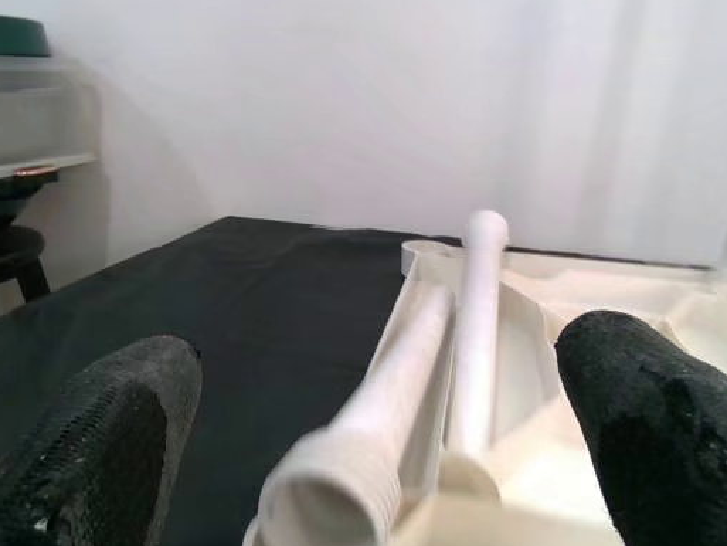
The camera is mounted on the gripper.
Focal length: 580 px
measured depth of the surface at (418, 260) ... 60.6 centimetres
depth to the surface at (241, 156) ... 85.7 centimetres
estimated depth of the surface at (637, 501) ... 7.7 centimetres
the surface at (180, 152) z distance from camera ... 87.0 centimetres
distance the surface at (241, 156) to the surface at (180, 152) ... 9.8 centimetres
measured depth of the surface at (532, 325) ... 48.2 centimetres
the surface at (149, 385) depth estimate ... 7.7 centimetres
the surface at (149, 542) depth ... 7.9 centimetres
